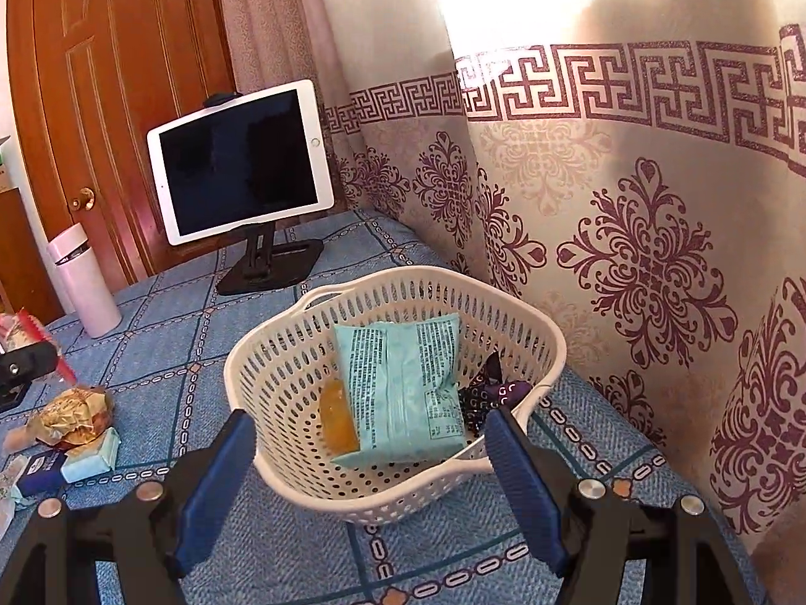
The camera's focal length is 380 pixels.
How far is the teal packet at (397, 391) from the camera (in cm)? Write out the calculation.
True size ≈ 6.1 cm
Edge pixels: (346, 394), (457, 388)
Size in the image = √((457 − 346)² + (394 − 388)²) = 111 px
Distance = focal length × true size / size in the image = 380 × 6.1 / 111 = 20.9 cm
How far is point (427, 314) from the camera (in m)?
0.278
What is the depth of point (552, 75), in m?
0.180
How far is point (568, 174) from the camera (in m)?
0.211
